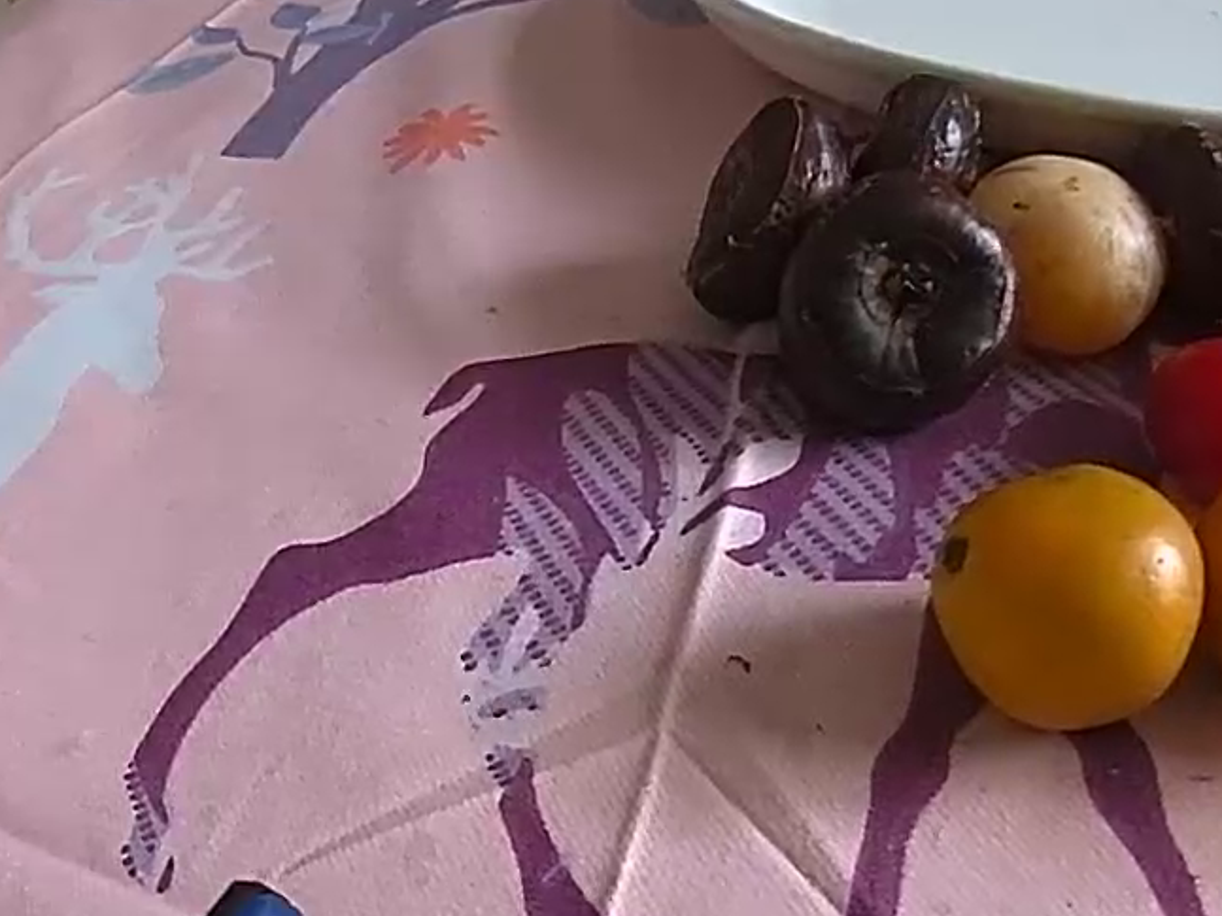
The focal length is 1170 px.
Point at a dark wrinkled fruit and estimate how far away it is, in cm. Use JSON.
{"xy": [894, 314], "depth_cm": 19.8}
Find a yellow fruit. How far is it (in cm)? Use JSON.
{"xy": [1073, 578], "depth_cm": 14.6}
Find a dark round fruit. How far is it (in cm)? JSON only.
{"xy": [1198, 186], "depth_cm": 20.8}
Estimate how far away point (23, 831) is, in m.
0.154
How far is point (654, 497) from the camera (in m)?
0.201
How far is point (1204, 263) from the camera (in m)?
0.210
